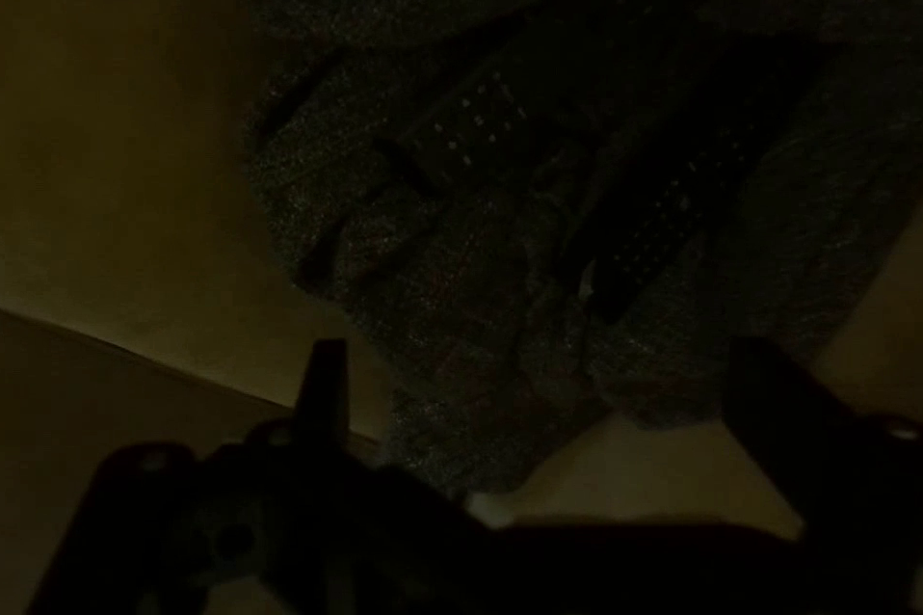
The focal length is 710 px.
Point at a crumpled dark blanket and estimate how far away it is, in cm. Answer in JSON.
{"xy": [455, 278], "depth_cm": 38.1}
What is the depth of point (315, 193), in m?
0.356
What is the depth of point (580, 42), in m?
0.327
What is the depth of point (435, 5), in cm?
28.3
